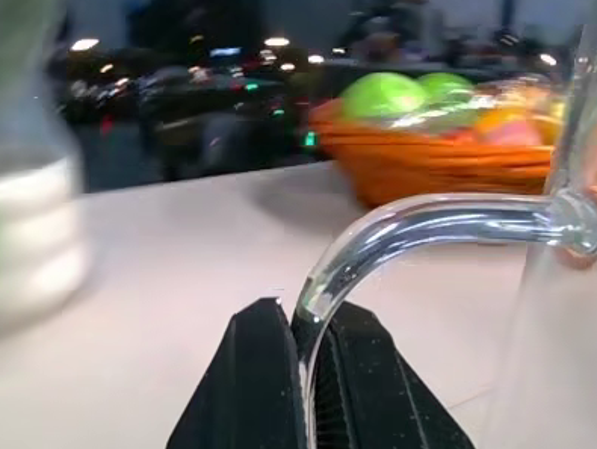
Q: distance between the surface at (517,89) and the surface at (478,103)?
0.027 m.
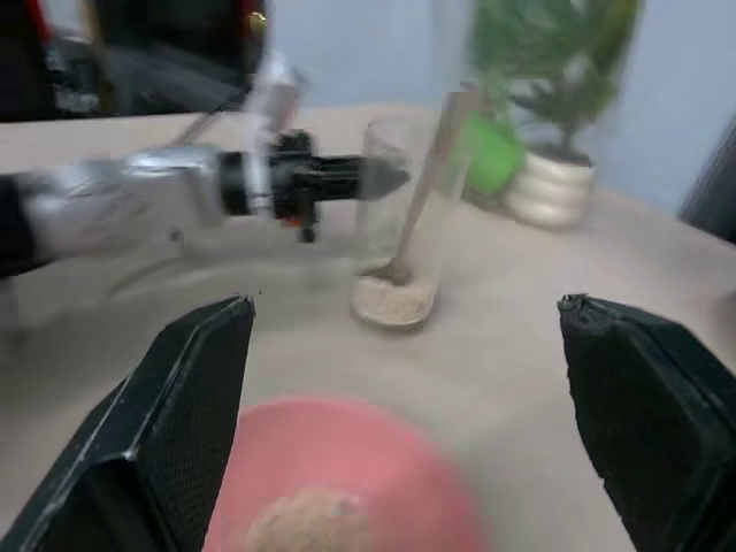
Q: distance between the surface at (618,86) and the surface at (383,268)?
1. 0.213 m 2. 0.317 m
2
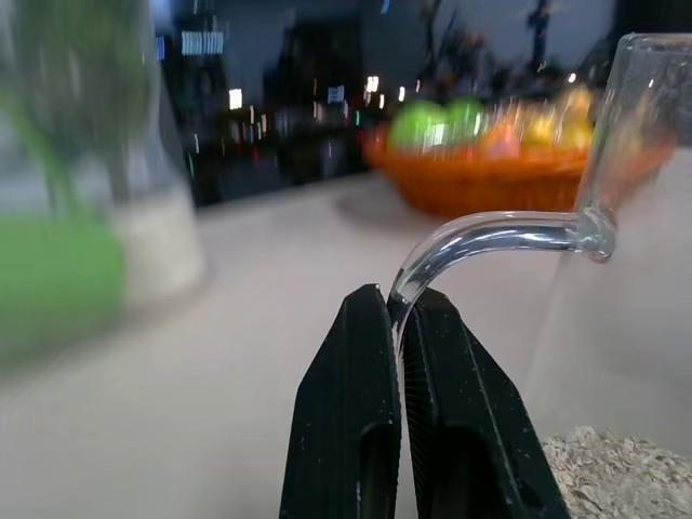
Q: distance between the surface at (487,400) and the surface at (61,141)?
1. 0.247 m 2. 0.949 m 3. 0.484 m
1
